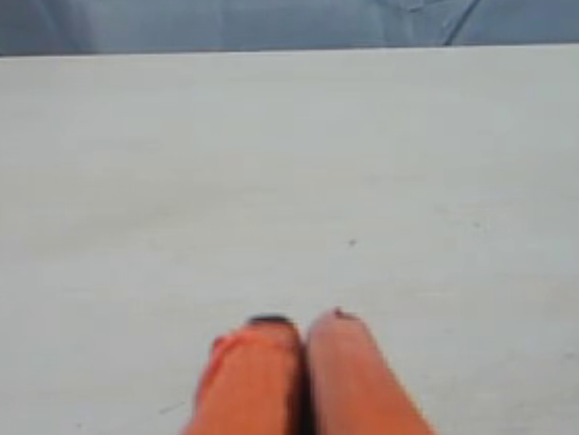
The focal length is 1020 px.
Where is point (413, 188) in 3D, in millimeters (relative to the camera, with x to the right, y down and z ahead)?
(65, -15, 540)

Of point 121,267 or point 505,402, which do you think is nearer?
point 505,402

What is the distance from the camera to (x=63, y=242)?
501 mm

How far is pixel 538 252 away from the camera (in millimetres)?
489

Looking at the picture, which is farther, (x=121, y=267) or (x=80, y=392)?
(x=121, y=267)

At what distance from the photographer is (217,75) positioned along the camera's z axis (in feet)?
2.156

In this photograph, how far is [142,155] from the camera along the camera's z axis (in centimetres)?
57.2

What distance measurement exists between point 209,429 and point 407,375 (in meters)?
0.336

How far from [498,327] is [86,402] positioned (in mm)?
174

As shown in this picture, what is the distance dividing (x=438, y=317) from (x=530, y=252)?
2.70 inches

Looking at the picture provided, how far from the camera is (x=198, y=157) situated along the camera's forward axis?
56.9 centimetres

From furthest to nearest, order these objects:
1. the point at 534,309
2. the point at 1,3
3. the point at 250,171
the point at 1,3
the point at 250,171
the point at 534,309

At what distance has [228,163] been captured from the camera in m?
0.562

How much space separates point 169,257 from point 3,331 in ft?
0.277

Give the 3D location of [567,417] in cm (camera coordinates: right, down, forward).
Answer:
(10.5, 7.5, 39.9)

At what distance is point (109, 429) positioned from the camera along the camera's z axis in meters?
0.396

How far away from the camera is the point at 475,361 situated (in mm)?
426

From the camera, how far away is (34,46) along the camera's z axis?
82.5cm

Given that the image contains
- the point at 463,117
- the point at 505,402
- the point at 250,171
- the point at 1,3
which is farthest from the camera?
the point at 1,3

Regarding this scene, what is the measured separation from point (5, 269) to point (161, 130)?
14.7cm

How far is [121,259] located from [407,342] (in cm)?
14.2

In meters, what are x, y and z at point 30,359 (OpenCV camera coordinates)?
(-0.107, 0.058, 0.431)

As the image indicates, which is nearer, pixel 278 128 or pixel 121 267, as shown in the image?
pixel 121 267
